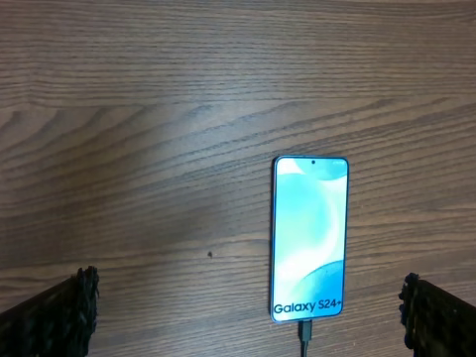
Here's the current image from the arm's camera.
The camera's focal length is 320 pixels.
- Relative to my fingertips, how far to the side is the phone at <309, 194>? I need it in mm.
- Should be 54 mm right.
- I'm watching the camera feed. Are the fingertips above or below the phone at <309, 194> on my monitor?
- In the photo, the fingertips are below the phone at <309, 194>.
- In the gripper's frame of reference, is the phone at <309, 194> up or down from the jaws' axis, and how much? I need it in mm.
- The gripper should go 74 mm down.
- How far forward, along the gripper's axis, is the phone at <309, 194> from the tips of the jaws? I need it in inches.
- About 7.7 in along the axis.
